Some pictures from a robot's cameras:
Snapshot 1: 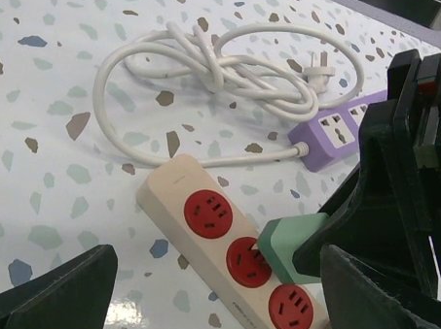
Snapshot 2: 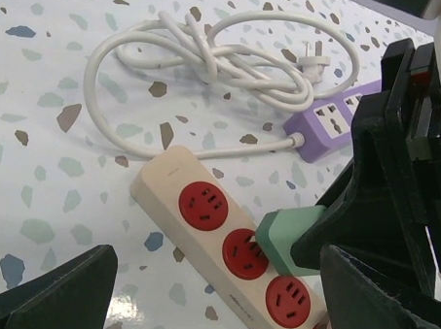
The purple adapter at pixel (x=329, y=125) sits 359 mm from the camera.
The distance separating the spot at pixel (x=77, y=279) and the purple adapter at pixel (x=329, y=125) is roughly 297 mm.
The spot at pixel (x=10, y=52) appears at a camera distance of 291 mm.
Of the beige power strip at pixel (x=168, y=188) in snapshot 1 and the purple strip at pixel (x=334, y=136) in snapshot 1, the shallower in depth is the beige power strip.
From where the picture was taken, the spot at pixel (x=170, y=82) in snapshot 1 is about 347 mm away.
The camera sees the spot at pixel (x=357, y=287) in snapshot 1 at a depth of 101 mm.
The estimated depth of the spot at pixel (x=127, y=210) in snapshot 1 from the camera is 276 mm.
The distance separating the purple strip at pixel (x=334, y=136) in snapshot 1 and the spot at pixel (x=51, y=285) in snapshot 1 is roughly 311 mm.
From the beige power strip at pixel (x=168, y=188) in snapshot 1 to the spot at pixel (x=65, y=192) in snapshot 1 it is 70 mm.
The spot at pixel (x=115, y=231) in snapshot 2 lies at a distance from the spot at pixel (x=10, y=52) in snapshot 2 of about 156 mm.
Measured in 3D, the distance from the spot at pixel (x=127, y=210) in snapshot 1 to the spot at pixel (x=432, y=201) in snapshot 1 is 202 mm.
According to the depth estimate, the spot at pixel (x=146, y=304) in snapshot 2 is 247 mm from the camera.
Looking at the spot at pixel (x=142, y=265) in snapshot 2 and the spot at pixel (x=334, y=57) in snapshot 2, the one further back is the spot at pixel (x=334, y=57) in snapshot 2.
